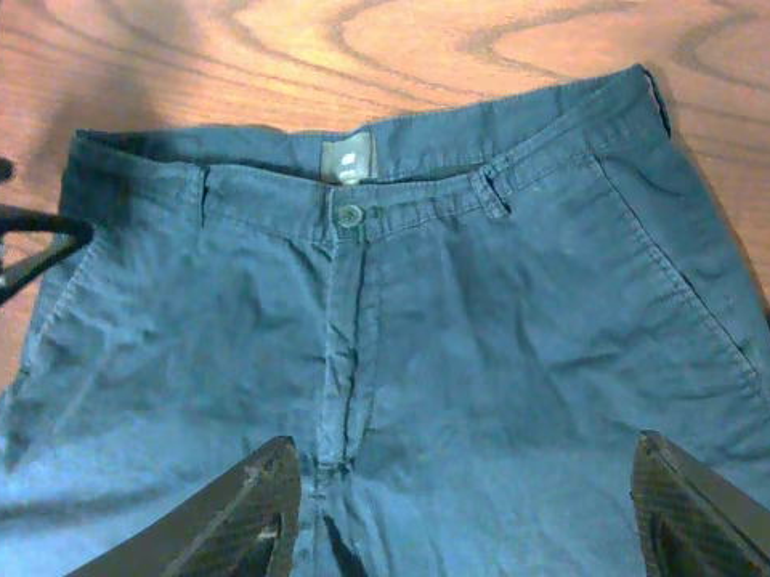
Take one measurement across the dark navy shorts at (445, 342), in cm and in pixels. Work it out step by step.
Physical size ≈ 51.1 cm
Opposite edges: (2, 395), (759, 306)
Size in pixels = √((759 − 2)² + (395 − 306)²) = 762 px
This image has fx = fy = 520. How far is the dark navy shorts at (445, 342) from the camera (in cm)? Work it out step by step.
Distance = focal length × physical size ÷ size in pixels = 520 × 51.1 ÷ 762 = 34.9 cm
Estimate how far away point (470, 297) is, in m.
0.331
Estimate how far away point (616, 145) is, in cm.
32.6
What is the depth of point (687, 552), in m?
0.075
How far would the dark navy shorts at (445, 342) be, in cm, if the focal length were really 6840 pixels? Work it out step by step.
Distance = focal length × physical size ÷ size in pixels = 6840 × 51.1 ÷ 762 = 458.7 cm
